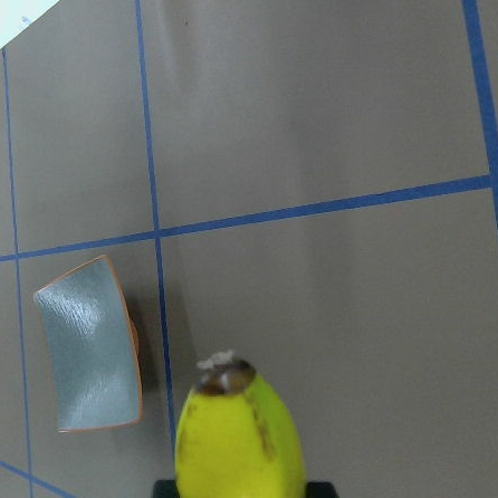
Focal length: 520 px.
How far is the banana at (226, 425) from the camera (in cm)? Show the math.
Physical span ≈ 3.1 cm
Endpoints: (179, 425), (294, 425)
Span in pixels = 294 - 179 = 115 px
Depth = focal length × physical span / span in pixels = 520 × 3.1 / 115 = 14.0 cm
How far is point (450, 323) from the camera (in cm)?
41.4
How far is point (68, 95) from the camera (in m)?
0.818
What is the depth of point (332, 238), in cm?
49.0
